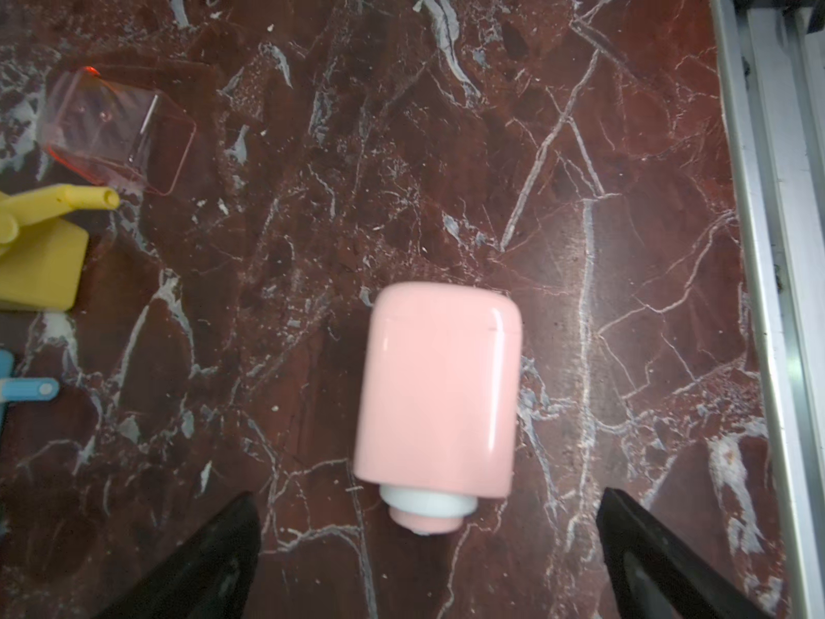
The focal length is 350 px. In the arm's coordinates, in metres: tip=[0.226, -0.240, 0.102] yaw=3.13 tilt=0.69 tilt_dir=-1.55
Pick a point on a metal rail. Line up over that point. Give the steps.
Metal rail: pixel (818, 269)
Spot straight below the gripper: (431, 488)
Gap right in the image: about 0.219 m
Gap up in the image: about 0.090 m
Image right, in the arm's axes = (cos(yaw), sin(yaw)) = (cos(3.13), sin(3.13)) = (-1.000, 0.012)
Image up, in the arm's axes = (-sin(yaw), cos(yaw)) = (-0.012, -1.000)
Move = gap right * image right + gap up * image up = 0.219 * (-1.000, 0.012) + 0.090 * (-0.012, -1.000) = (-0.220, -0.087) m
Goal = tip + move = (0.226, -0.240) + (-0.220, -0.087) = (0.006, -0.327) m
Distance to move = sqrt((-0.220)^2 + (-0.087)^2) = 0.237 m
Already lined up (within 0.02 m)? 0.237 >= 0.02, so no
